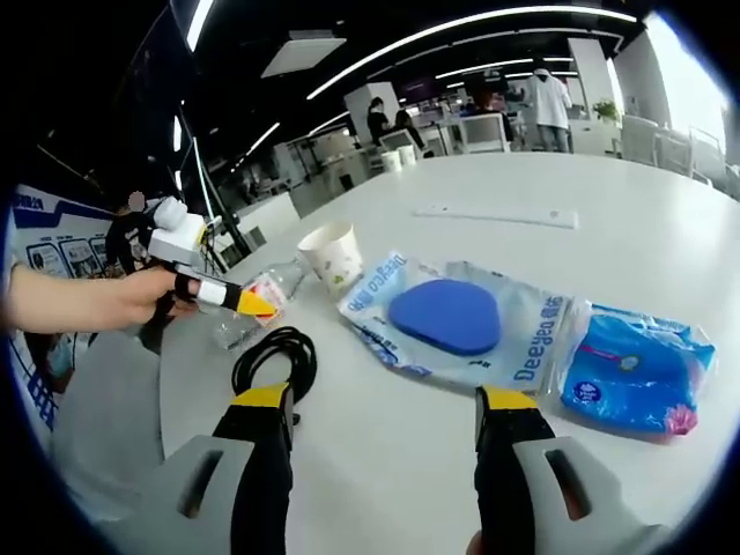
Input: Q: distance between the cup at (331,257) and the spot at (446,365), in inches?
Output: 6.2
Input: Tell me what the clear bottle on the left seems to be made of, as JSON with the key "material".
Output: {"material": "plastic"}
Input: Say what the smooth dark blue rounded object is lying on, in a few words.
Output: a pale blue and white packet
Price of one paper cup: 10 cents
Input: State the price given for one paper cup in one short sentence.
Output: One paper cup costs 10 cents.
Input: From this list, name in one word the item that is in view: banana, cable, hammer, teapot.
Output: Cable
